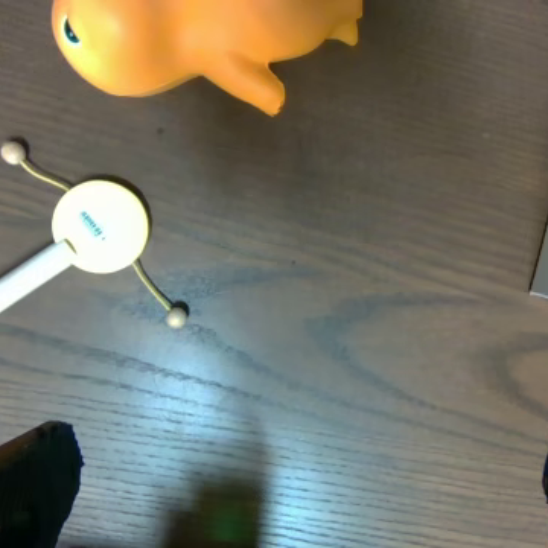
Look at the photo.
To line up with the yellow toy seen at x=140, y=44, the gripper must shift left.
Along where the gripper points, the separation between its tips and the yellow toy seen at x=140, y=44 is 16 cm.
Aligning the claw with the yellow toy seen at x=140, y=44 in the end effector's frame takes 7 cm to the left and 7 cm up.
